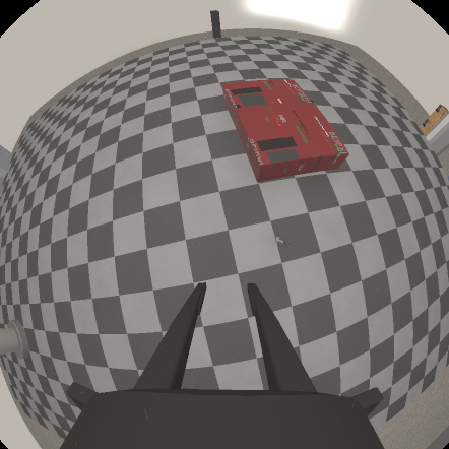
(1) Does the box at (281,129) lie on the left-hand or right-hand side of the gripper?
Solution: right
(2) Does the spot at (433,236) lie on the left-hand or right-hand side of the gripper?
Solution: right
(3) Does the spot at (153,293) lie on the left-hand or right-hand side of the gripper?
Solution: left
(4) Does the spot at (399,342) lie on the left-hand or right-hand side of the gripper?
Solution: right
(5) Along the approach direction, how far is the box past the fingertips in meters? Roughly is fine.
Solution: 0.10
